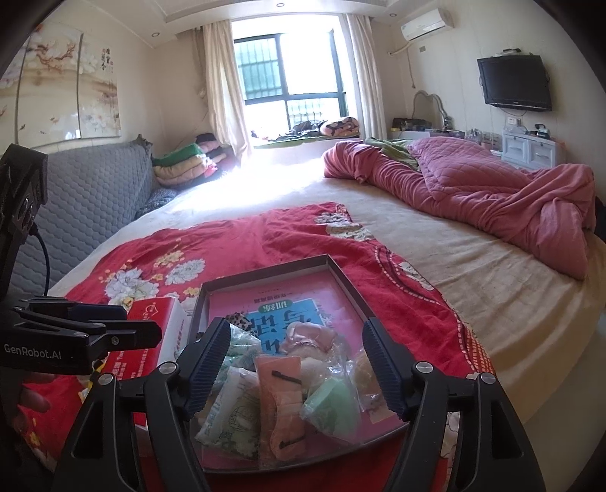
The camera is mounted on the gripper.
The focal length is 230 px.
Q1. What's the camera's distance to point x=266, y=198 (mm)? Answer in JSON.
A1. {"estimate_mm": 950}

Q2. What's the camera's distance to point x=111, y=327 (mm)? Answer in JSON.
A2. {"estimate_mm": 99}

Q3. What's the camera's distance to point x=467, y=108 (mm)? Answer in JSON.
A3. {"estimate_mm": 1603}

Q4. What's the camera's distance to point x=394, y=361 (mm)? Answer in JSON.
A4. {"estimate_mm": 83}

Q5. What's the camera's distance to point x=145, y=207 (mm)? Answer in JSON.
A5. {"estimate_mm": 1305}

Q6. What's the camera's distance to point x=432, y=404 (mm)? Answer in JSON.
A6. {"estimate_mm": 56}

